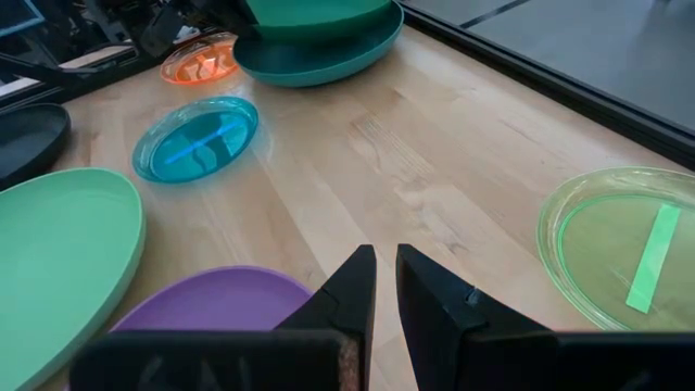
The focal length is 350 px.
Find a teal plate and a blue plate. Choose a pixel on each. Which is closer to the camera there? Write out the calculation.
Teal plate: at (262, 53), depth ≈ 47.8 cm
Blue plate: at (199, 137), depth ≈ 43.0 cm
Depths: 43.0 < 47.8
Closer to the camera: blue plate
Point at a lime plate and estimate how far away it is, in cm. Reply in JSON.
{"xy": [71, 212], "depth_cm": 36.7}
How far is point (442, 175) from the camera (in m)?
0.32
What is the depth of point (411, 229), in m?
0.29
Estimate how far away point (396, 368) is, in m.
0.22
